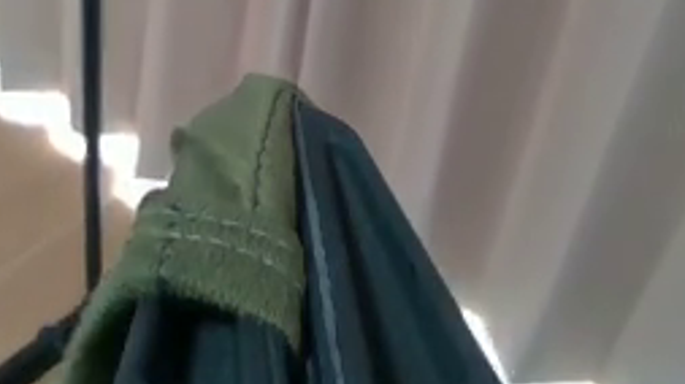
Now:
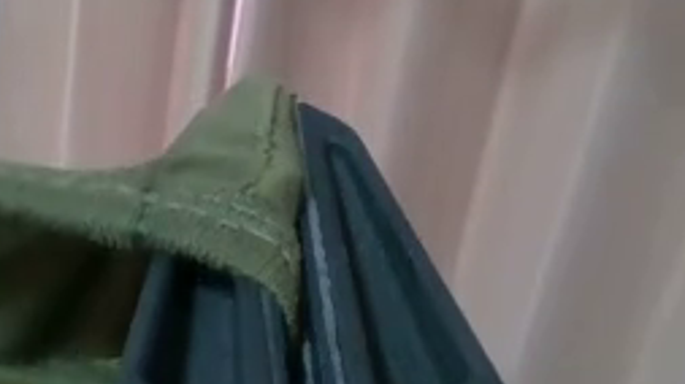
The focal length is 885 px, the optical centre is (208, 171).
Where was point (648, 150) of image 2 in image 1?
out of view
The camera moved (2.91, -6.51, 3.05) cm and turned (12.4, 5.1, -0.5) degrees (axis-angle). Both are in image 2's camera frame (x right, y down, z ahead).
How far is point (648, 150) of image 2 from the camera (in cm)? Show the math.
Same point in image 1: out of view, so can't triangulate
Depth ≈ 76.2 cm
